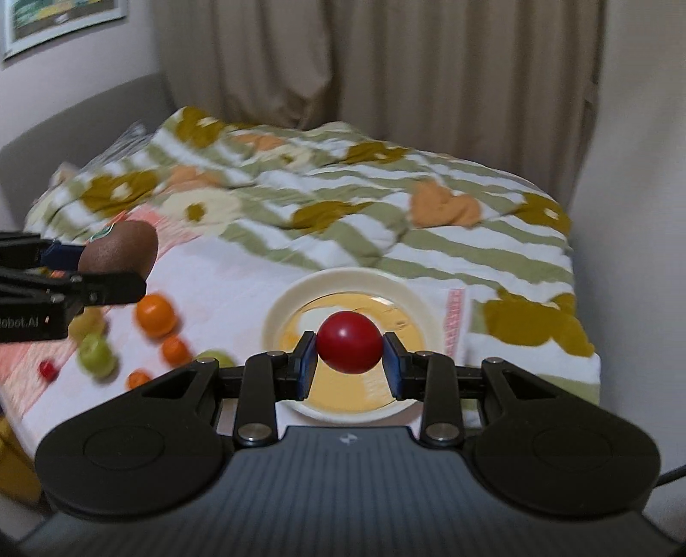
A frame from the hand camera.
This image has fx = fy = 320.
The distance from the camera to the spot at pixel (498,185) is 1019 millimetres.
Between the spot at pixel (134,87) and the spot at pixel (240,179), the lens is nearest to the spot at pixel (240,179).
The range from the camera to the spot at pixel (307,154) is 1142 millimetres.
